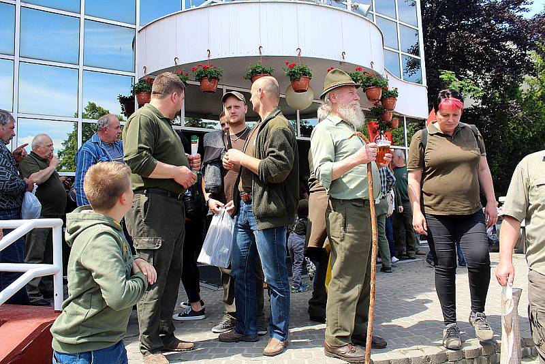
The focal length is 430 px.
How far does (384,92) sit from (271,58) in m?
2.83

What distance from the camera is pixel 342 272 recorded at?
3352mm

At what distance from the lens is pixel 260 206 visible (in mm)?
3512

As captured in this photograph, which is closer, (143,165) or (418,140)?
(143,165)

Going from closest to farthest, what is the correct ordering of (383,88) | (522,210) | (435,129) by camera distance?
1. (522,210)
2. (435,129)
3. (383,88)

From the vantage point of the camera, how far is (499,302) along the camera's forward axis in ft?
17.4

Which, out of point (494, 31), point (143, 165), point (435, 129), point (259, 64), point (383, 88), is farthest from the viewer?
point (494, 31)

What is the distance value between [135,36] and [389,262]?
6.66 m

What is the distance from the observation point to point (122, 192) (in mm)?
2334

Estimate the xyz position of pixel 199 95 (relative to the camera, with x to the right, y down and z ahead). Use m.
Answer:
(-1.54, -1.81, 9.04)

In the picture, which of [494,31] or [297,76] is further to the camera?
[494,31]

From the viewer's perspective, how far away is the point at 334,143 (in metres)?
3.46

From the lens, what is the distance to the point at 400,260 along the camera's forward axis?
888 centimetres

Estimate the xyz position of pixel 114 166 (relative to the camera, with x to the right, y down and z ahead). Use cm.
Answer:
(-87, -8, 236)

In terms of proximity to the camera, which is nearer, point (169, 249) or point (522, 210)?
point (522, 210)

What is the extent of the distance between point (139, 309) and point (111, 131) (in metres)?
1.99

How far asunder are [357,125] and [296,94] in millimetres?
4411

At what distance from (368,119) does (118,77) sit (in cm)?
606

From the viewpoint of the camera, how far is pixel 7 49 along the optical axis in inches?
299

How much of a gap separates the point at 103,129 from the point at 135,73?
15.6ft

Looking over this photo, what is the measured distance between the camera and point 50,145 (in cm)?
553

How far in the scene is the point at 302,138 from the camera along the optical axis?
10.7 m

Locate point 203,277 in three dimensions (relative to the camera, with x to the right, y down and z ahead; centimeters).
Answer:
(-115, 159, 715)
